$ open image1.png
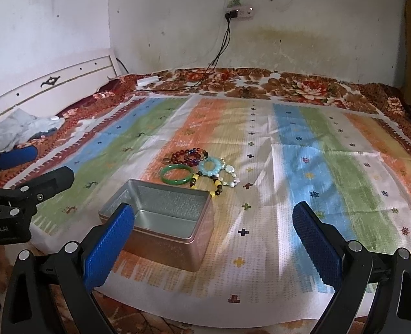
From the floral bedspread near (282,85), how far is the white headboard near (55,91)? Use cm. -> Approximately 128.1 centimetres.
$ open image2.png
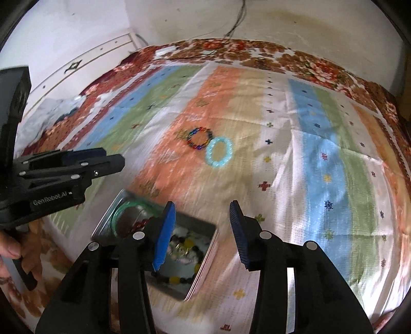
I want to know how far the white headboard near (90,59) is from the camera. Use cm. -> Approximately 63.9 centimetres.
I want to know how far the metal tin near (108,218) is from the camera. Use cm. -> Approximately 17.3 centimetres.
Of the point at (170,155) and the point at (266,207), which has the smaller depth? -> The point at (266,207).
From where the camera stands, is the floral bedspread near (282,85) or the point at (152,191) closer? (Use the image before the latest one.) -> The point at (152,191).
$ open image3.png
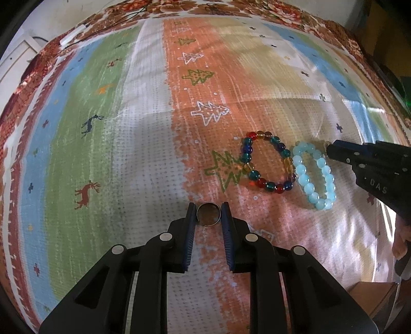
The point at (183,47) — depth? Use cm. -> Approximately 21.9 centimetres.
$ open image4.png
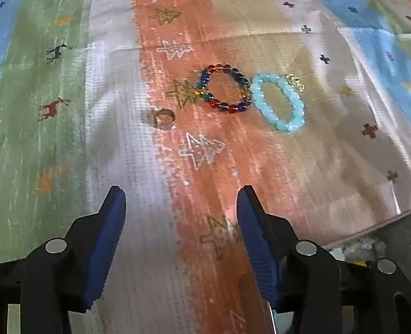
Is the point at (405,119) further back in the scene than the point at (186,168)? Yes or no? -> Yes.
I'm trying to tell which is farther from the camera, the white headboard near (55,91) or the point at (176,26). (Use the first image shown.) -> The point at (176,26).
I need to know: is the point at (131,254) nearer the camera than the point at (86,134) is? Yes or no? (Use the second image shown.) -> Yes.
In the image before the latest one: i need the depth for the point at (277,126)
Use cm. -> Approximately 16.2 centimetres.
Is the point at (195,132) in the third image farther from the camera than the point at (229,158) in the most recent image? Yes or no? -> No.
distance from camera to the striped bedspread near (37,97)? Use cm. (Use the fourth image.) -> Approximately 26.1 centimetres.
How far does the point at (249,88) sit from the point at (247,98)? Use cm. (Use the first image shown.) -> Approximately 13.6 centimetres.
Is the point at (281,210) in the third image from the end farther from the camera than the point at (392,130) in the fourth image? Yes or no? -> No.
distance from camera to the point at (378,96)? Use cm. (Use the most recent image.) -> Approximately 31.0 centimetres.
